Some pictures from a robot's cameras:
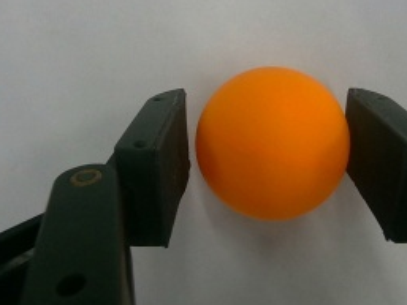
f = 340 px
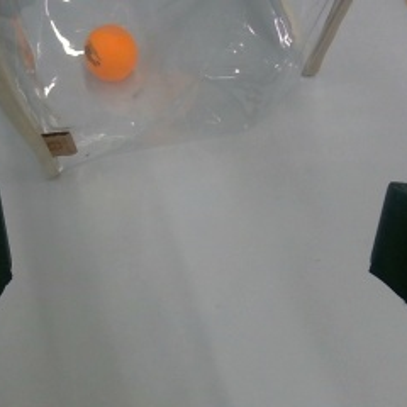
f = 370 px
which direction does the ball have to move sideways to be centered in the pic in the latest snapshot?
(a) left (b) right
b
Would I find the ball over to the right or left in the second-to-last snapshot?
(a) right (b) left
a
